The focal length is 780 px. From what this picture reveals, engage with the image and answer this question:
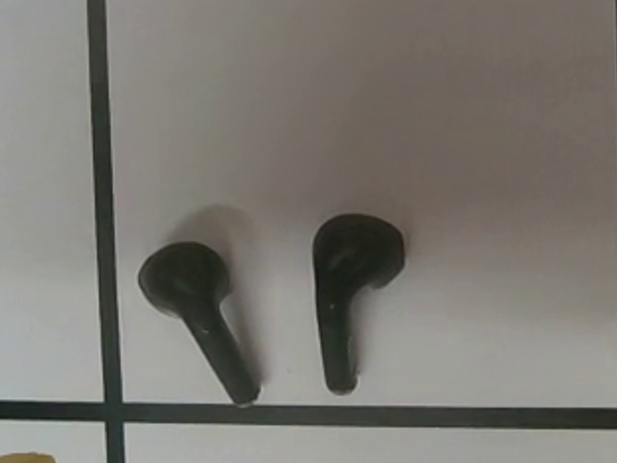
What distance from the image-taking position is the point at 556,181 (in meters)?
0.138

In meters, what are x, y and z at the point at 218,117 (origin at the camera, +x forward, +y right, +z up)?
(0.150, -0.017, 0.022)

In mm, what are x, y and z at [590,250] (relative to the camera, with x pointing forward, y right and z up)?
(138, 51, -3)

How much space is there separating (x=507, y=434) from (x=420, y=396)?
1.7cm

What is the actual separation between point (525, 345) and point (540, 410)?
12mm

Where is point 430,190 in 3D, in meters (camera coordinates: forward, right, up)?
(0.143, 0.022, 0.007)

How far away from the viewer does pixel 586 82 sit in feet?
0.445

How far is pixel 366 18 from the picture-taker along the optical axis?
0.143 metres

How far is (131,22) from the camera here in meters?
0.152

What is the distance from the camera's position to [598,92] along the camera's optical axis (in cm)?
13.5

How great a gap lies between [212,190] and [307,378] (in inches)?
1.58

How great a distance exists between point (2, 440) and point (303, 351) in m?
0.066

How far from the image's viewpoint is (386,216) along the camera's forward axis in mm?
145

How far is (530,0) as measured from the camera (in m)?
0.137

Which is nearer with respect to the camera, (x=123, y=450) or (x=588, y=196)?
(x=588, y=196)

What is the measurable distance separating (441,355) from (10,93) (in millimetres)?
99

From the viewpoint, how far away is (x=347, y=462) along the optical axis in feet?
0.491

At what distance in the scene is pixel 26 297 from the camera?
16.1 cm

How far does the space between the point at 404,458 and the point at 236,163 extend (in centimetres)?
6.4

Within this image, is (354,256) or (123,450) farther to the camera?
(123,450)
